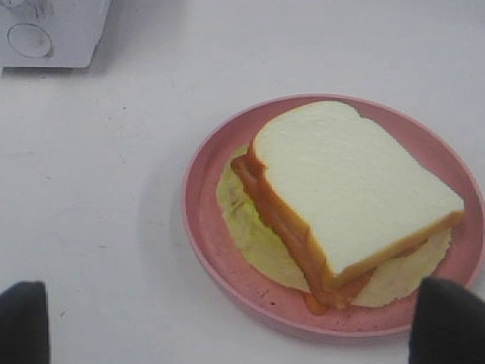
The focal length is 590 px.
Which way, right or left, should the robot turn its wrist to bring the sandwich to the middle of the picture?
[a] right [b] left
[a]
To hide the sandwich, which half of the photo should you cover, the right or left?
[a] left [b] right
[b]
